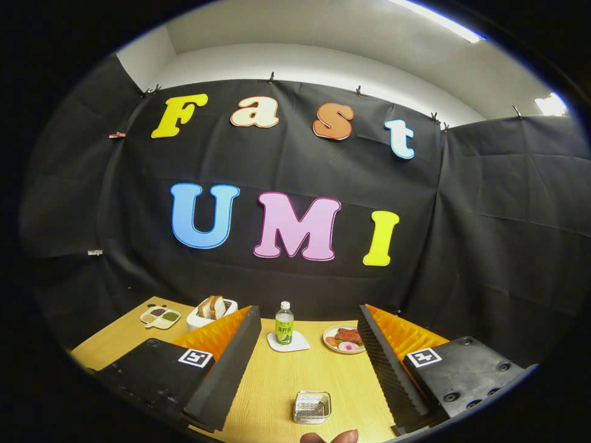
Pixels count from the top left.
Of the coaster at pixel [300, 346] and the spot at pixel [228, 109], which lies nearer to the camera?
The coaster at pixel [300, 346]
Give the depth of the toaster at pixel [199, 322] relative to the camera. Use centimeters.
47.6cm
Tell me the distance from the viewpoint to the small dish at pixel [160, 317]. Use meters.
0.622m
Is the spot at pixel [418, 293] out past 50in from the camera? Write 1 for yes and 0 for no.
0
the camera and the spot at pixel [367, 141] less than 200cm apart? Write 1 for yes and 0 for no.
1
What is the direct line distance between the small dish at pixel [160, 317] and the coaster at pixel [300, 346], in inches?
23.6in
